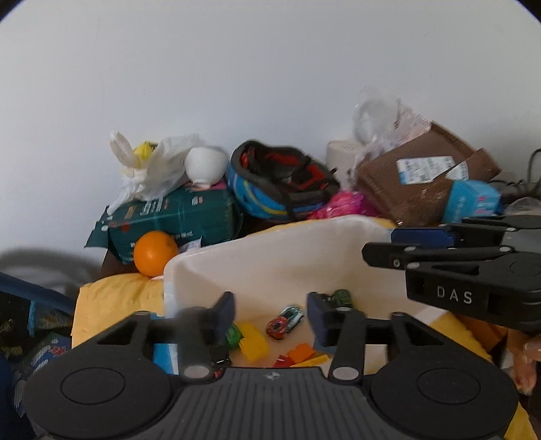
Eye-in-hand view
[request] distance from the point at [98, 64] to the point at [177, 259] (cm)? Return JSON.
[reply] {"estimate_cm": 49}
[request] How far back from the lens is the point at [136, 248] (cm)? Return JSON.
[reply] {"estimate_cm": 41}
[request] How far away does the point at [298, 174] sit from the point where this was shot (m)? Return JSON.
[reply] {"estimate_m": 0.60}
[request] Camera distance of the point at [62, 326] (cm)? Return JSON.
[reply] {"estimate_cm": 52}
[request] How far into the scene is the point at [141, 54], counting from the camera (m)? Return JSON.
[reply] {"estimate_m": 0.37}
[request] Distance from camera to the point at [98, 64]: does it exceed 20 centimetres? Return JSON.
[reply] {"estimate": true}
